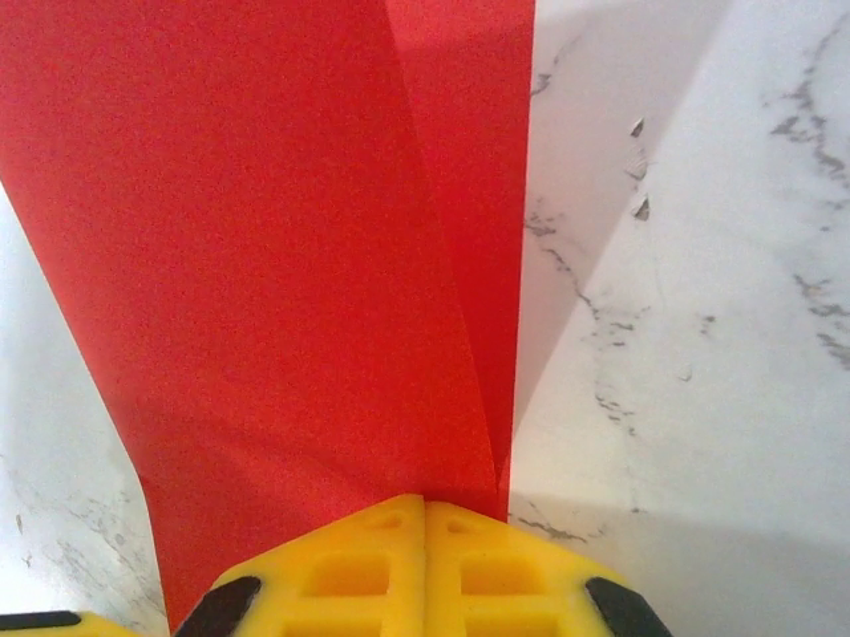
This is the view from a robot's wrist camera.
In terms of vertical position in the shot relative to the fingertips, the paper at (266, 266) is further up.
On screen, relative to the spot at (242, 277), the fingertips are lower.
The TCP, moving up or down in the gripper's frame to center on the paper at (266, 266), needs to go 0.04 meters up.
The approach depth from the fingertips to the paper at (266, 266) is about 0.02 meters.
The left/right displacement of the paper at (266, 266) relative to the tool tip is 0.03 meters left.
